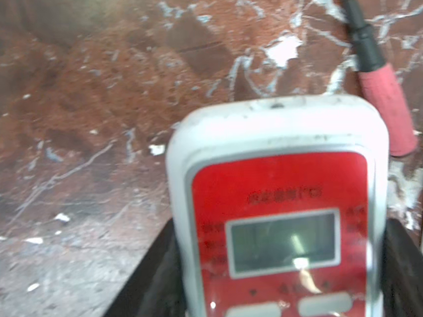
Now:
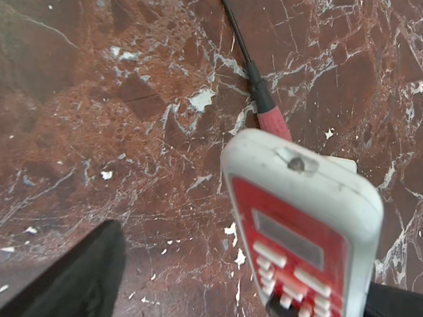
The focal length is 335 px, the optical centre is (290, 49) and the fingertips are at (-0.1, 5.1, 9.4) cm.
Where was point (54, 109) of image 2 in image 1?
[81, 60]
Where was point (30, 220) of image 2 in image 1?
[60, 204]
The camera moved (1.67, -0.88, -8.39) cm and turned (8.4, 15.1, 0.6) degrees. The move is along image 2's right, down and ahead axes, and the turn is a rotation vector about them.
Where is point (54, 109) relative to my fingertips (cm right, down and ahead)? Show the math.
Same point in image 1: (81, 60)
Lens distortion: small
Corrected for the turn = (81, 60) rotated by (-8.4, -15.1, -0.6) degrees = (-76, 122)
Disparity in x = -76 - 54 = -130 px
Pixels from centre = -76 - 290 = -366 px
Depth = (focal length * move right - pixels from centre * move ahead) / disparity = (335 * 1.67 - (-366) * (-8.39)) / (-130) = (559.45 - 3070.74) / (-130) = -2511.29 / (-130) = 19.3 cm
Right of the camera ~ -13.6 cm
Down from the camera ~ 3.3 cm
From the fingertips = (right, down, depth) - fingertips = (-13.6, 3.3, 19.3) - (-0.1, 5.1, 9.4) = (-13.5, -1.8, 9.9) cm
Would the fingertips close on that exact spot? no
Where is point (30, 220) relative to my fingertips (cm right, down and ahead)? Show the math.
Same point in image 1: (60, 204)
Lens distortion: small
Corrected for the turn = (60, 204) rotated by (-8.4, -15.1, -0.6) degrees = (-138, 331)
Disparity in x = -138 - 30 = -168 px
Pixels from centre = -138 - 290 = -428 px
Depth = (focal length * move right - pixels from centre * move ahead) / disparity = (335 * 1.67 - (-428) * (-8.39)) / (-168) = (559.45 - 3590.92) / (-168) = -3031.47 / (-168) = 18.0 cm
Right of the camera ~ -14.0 cm
Down from the camera ~ 8.6 cm
From the fingertips = (right, down, depth) - fingertips = (-14.0, 8.6, 18.0) - (-0.1, 5.1, 9.4) = (-13.9, 3.5, 8.6) cm
Would the fingertips close on that exact spot? no
